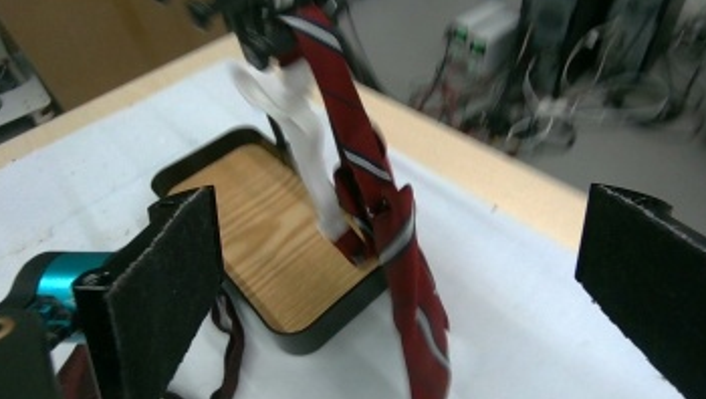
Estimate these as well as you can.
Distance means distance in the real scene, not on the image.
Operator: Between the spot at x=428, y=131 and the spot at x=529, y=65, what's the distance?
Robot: 4 feet
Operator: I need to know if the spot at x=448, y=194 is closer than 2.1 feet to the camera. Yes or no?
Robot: yes
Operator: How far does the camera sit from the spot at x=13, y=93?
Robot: 6 feet
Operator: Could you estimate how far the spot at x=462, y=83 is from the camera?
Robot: 5 feet
